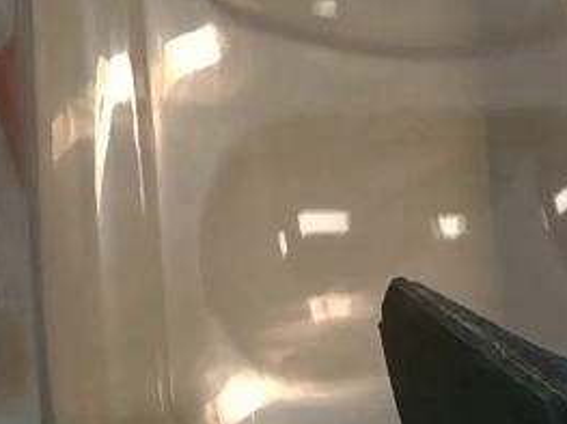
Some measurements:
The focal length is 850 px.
[INFO] range to pixel (425, 267): 0.207m.
[INFO] camera range to pixel (483, 278): 0.216m.
[INFO] distance camera to pixel (520, 33): 0.224m.
[INFO] pixel (434, 117) observed depth: 0.210m.
